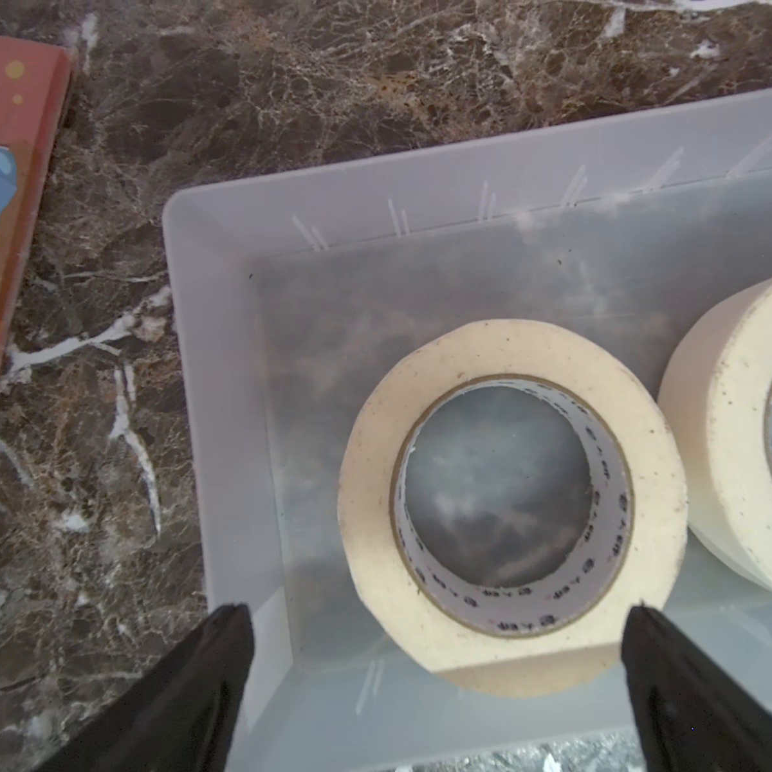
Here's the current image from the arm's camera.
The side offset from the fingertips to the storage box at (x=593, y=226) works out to 2.6 inches to the right.
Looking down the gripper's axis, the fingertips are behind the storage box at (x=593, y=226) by 5.2 inches.
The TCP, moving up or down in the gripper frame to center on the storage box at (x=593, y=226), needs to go 2.4 inches up.
